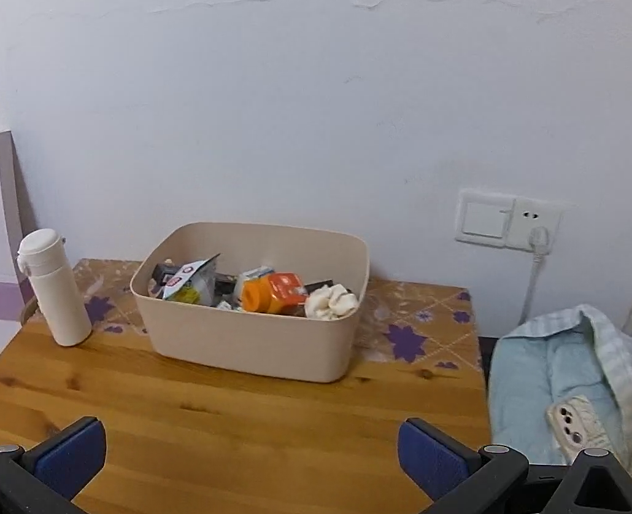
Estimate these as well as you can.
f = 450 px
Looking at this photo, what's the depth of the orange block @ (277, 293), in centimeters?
57.7 centimeters
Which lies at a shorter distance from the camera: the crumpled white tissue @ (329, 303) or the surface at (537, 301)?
the crumpled white tissue @ (329, 303)
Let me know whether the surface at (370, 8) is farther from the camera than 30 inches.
no
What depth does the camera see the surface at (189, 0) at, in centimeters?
56.0 centimeters
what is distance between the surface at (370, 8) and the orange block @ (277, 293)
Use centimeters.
41.0 centimeters
